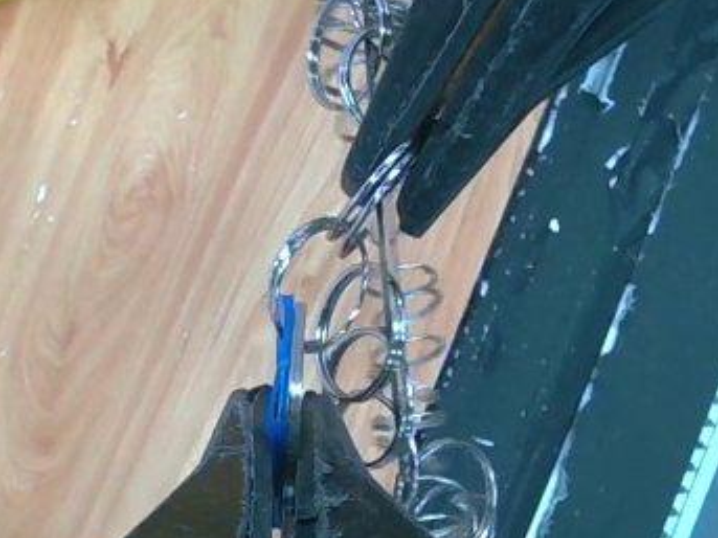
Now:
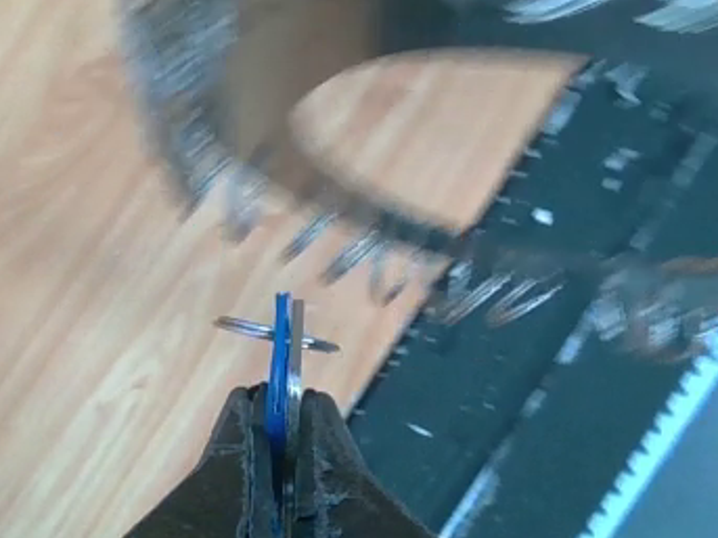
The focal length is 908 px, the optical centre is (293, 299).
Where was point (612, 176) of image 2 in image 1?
[610, 175]
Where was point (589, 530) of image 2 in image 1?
[674, 510]
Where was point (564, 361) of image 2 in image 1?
[607, 352]
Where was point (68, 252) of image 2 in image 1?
[146, 342]
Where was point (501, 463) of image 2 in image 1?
[567, 460]
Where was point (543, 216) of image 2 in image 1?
[552, 225]
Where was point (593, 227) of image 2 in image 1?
[602, 224]
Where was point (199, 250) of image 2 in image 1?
[254, 318]
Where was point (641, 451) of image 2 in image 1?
[710, 424]
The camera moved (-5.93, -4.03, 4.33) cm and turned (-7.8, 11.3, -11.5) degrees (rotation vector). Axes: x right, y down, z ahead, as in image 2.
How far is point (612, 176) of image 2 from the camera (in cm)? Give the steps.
Match in image 1: (610, 175)
Lens distortion: small
Without the rotation = (610, 175) rotated by (7.8, -11.3, 11.5) degrees = (455, 103)
Disparity in x = 455 - 612 = -157 px
Pixels from centre = 455 - 293 = 162 px
Depth = (focal length * move right - pixels from centre * move ahead) / disparity = (908 * (-5.93) - 162 * 4.33) / (-157) = (-5384.44 - 701.46) / (-157) = -6085.9 / (-157) = 38.8 cm
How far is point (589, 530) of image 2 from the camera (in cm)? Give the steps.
Match in image 1: (674, 510)
Lens distortion: small
Without the rotation = (674, 510) rotated by (7.8, -11.3, 11.5) degrees = (438, 424)
Disparity in x = 438 - 589 = -151 px
Pixels from centre = 438 - 293 = 145 px
Depth = (focal length * move right - pixels from centre * move ahead) / disparity = (908 * (-5.93) - 145 * 4.33) / (-151) = (-5384.44 - 627.85) / (-151) = -6012.29 / (-151) = 39.8 cm
